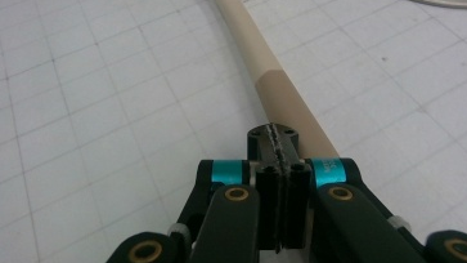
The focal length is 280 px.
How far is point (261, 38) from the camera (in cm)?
14.2
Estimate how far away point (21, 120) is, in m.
0.13
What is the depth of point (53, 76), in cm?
14.1
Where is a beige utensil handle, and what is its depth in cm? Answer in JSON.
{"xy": [288, 111], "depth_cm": 10.4}
